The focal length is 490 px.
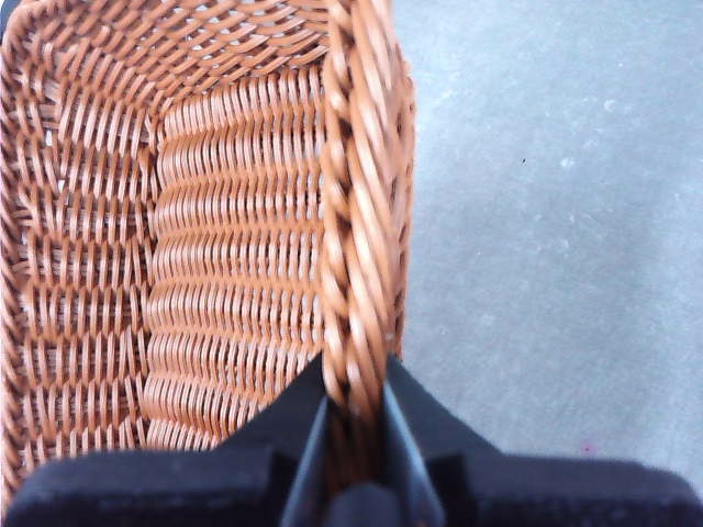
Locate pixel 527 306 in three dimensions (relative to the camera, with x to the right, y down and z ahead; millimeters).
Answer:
(146, 39, 432)

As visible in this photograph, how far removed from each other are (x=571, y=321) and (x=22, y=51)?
1.331 feet

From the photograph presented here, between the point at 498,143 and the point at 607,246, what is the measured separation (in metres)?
0.15

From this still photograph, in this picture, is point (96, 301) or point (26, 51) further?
point (96, 301)

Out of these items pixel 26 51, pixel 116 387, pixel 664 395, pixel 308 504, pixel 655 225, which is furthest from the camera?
pixel 655 225

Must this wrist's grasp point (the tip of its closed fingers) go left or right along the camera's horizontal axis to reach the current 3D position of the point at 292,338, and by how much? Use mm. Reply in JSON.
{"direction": "left", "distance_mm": 24}

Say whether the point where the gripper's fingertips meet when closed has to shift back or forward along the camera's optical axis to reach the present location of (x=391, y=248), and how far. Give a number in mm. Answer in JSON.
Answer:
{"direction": "back", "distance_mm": 36}

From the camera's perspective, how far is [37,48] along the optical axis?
191 mm

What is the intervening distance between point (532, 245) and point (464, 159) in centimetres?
11.6

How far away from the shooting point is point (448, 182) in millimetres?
499

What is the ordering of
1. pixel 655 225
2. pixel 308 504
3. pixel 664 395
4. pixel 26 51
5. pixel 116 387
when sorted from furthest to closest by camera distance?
pixel 655 225 → pixel 664 395 → pixel 116 387 → pixel 26 51 → pixel 308 504

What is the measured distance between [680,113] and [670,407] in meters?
0.29

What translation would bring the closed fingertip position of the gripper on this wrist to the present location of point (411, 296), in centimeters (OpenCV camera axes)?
(4.7, 0.7, 32.2)

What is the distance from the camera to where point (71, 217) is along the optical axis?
0.21 meters

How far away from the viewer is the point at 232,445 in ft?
0.27

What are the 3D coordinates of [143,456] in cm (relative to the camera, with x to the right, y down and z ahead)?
(-2.5, 2.2, 5.7)

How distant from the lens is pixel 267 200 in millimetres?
188

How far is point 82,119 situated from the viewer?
21.0 cm

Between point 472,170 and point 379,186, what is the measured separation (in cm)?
42.7

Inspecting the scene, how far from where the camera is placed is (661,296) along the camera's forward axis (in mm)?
414

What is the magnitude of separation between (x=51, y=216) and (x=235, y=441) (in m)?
0.17

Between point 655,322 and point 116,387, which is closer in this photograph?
point 116,387

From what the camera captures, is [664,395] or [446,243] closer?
[664,395]

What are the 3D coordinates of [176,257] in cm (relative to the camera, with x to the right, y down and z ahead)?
(-8.1, -0.2, 21.9)

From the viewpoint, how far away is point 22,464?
0.19m

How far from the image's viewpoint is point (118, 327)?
22.0 cm

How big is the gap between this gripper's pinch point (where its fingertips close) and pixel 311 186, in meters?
0.07
